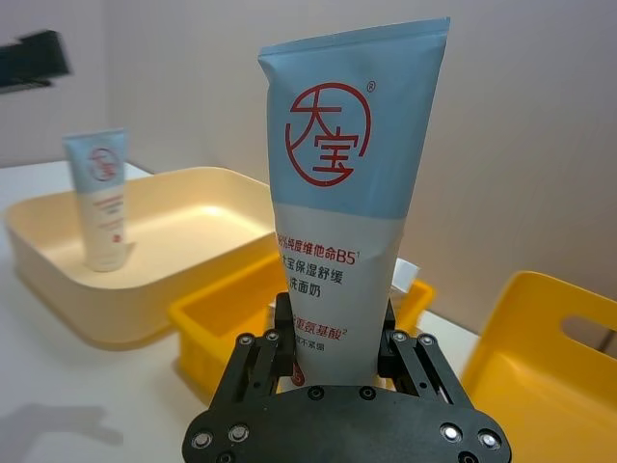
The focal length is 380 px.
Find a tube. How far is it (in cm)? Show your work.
Location: (350, 94)
Edges: (353, 31), (381, 331)
Apparent size = √((381 − 353)² + (331 − 31)²) = 301 px
Physical size ≈ 11.0 cm
Depth = focal length × physical size ÷ apparent size = 380 × 11.0 ÷ 301 = 13.9 cm
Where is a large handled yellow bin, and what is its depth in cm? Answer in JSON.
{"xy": [545, 385], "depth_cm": 42.6}
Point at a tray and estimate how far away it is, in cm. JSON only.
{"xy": [200, 222], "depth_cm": 64.8}
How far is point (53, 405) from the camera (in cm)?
31.6
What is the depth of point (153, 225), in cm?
60.9
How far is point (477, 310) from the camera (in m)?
0.485
